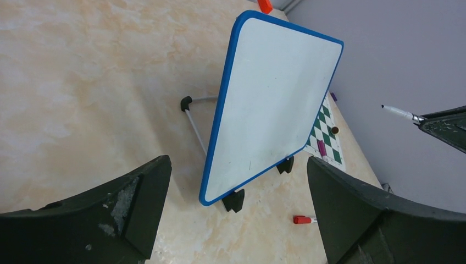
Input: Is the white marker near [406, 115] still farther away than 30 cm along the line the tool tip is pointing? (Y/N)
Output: N.
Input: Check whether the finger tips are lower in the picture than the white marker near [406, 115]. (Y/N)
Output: Y.
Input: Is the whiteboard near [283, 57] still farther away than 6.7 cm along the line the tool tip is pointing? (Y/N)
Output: Y.
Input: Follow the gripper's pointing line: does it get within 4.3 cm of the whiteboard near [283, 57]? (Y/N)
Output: N.
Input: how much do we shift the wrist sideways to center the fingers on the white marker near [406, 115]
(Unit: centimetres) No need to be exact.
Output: For the fingers to line up with the white marker near [406, 115], the hand should shift 22 cm to the right.
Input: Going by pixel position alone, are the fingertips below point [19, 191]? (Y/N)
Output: N.
